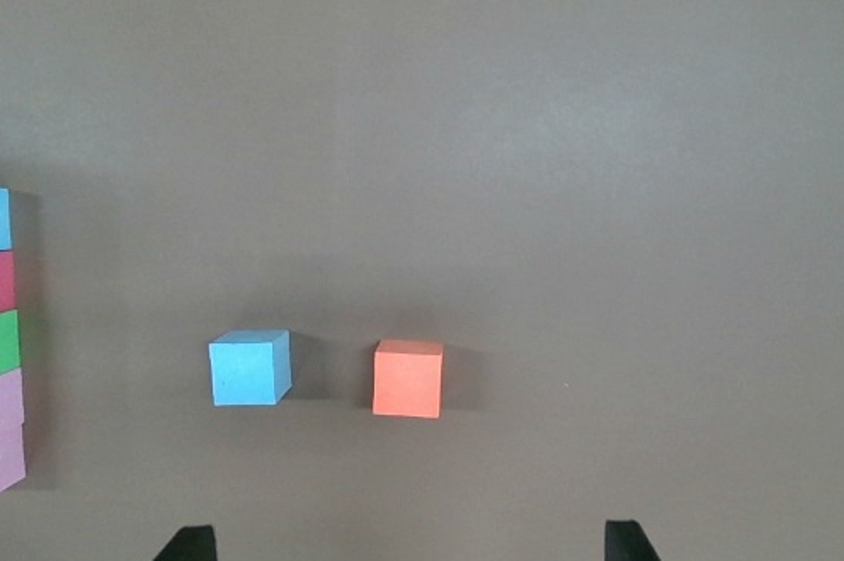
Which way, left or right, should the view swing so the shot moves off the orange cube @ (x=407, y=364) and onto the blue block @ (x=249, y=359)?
left
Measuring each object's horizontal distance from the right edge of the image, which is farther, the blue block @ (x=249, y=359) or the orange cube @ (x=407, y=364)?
the blue block
